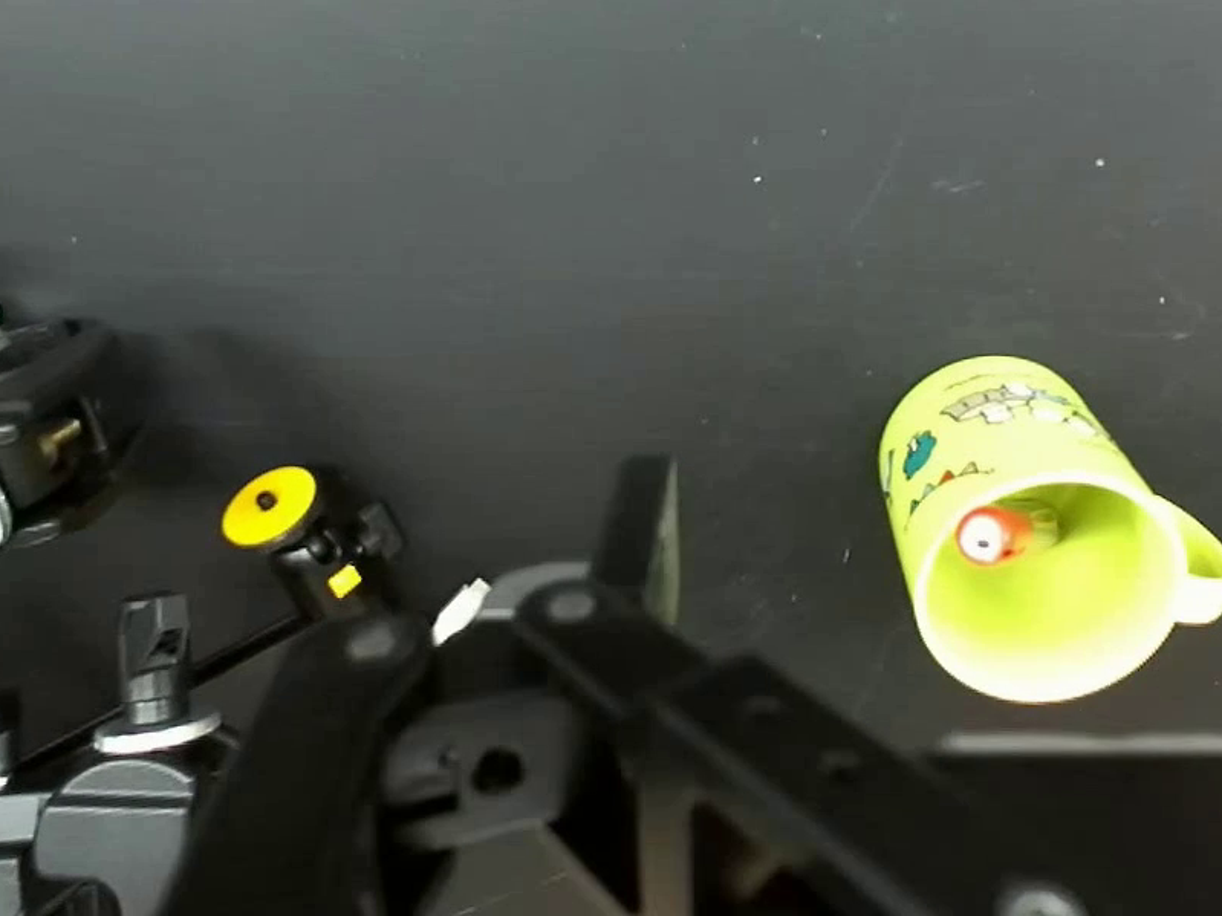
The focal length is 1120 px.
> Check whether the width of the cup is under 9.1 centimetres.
No
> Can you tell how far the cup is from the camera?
Its depth is about 37.3 centimetres.
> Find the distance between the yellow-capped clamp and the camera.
The depth is 40.2 centimetres.
